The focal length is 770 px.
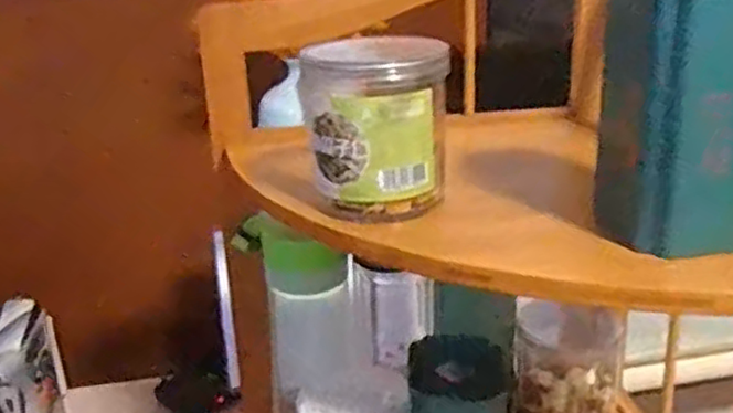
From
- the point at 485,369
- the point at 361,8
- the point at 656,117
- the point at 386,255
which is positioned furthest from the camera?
the point at 361,8

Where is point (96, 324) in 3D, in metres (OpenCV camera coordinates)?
(-0.473, 0.206, 1.353)

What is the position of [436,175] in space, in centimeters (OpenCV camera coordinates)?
(4.1, -1.8, 45.3)

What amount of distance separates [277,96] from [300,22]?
64 millimetres

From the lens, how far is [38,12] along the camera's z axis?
1.152 metres

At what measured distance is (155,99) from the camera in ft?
4.321

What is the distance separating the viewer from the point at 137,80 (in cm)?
128.7

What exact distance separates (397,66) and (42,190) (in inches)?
39.03

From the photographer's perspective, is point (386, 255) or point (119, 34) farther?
point (119, 34)

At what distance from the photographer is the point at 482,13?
0.622 meters

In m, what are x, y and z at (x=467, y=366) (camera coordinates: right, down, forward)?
(0.070, 0.111, 0.536)

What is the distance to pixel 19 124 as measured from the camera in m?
1.225

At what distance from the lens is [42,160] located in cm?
123.9

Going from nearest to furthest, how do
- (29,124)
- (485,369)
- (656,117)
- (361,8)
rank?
(656,117) → (485,369) → (361,8) → (29,124)

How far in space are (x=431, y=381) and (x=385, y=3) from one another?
0.293m

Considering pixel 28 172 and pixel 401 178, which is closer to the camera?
pixel 401 178

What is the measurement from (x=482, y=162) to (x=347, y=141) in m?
0.179

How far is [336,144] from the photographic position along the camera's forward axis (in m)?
0.434

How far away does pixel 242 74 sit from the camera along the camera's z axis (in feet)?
1.996

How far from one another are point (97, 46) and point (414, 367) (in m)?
0.908

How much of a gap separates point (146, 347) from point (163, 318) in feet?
0.189

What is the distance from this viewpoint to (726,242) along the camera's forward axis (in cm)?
38.3

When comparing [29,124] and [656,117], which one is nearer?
[656,117]
